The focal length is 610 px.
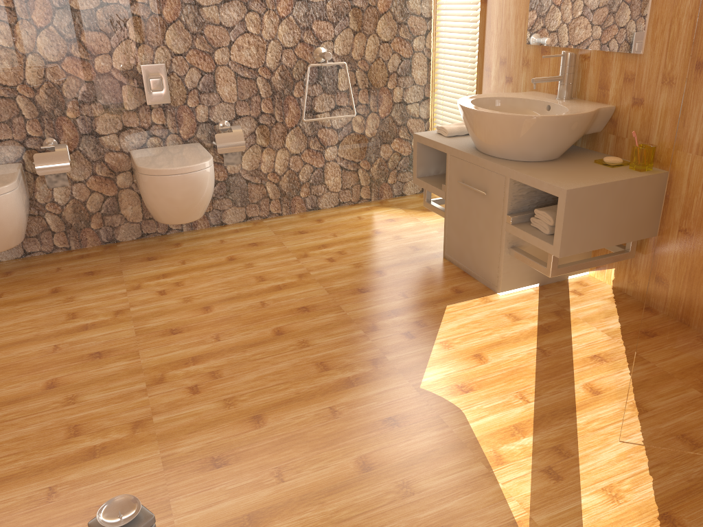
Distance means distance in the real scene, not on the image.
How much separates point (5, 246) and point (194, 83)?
1235mm

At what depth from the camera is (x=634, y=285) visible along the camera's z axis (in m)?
2.60

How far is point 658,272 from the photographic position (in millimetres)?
1532

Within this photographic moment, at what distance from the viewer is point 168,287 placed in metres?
2.84

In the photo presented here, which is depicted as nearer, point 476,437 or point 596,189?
point 476,437

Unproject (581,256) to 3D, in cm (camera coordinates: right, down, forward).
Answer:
(105, -3, 278)

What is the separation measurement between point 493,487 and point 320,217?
2308 mm

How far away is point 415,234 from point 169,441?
6.28 ft

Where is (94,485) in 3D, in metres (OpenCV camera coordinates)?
(-0.71, 0.62, 1.69)

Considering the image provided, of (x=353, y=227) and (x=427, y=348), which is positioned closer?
(x=427, y=348)

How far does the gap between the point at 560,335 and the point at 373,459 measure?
994 millimetres

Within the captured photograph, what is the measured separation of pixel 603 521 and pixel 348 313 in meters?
1.29

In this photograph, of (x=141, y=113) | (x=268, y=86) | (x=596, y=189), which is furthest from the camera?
(x=268, y=86)

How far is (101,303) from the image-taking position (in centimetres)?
271

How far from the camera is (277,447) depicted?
1810 mm

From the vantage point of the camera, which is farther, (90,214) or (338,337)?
(90,214)

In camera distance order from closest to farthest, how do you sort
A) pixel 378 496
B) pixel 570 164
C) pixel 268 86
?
pixel 378 496, pixel 570 164, pixel 268 86

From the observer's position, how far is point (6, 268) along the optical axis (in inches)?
122

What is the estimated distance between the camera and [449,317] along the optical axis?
2507 mm

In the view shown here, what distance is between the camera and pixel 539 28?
2.84 m

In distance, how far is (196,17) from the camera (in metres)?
3.11

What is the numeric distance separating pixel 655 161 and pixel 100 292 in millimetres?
2453

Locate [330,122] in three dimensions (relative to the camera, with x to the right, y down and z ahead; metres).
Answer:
(-0.12, -0.84, 3.61)
